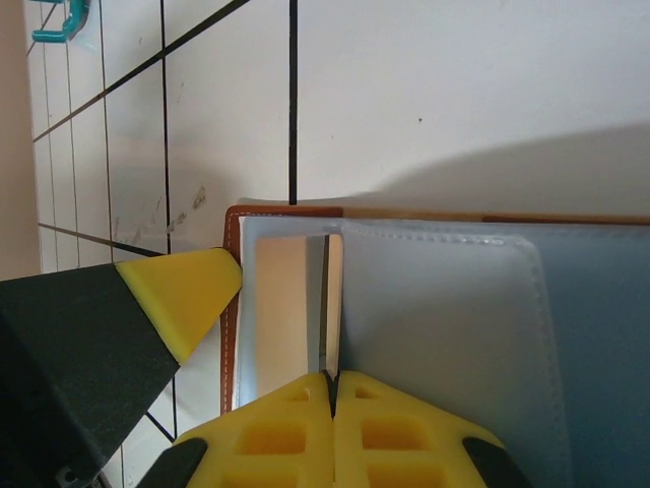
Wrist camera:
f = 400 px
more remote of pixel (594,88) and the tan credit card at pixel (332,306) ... tan credit card at pixel (332,306)
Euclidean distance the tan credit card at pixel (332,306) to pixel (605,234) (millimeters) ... 59
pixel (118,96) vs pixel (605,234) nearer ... pixel (605,234)
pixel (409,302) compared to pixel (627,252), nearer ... pixel (627,252)
